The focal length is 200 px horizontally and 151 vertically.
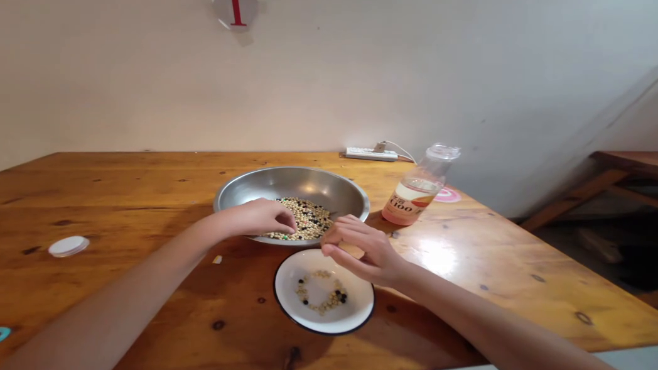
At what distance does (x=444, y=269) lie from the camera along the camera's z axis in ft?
1.070

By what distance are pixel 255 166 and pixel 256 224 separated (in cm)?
39.5

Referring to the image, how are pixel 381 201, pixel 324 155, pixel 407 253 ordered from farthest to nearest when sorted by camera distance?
pixel 324 155 > pixel 381 201 > pixel 407 253

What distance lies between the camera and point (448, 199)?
1.724 ft

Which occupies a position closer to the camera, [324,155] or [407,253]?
[407,253]

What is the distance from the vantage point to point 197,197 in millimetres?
388

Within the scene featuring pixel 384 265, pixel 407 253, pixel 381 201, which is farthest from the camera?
pixel 381 201

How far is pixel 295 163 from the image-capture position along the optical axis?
0.618 meters

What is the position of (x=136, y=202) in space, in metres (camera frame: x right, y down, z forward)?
(-0.398, 0.049, 0.343)

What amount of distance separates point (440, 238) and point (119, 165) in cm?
82.3

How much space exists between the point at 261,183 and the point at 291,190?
0.063 metres

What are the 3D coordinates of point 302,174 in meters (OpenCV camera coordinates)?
(-0.052, -0.027, 0.373)

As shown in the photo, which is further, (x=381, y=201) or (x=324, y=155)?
(x=324, y=155)

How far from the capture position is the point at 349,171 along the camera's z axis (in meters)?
0.614

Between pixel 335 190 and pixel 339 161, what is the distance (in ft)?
1.039

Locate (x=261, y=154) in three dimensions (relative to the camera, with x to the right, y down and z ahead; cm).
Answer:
(-23.3, -13.8, 64.7)

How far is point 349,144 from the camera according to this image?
0.740 m

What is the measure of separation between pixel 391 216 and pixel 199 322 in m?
0.359

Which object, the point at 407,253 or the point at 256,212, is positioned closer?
the point at 256,212

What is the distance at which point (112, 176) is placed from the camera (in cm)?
41.4

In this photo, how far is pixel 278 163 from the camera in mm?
601

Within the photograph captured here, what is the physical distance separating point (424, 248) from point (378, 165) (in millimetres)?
395

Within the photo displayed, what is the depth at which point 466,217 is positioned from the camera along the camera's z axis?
0.463m
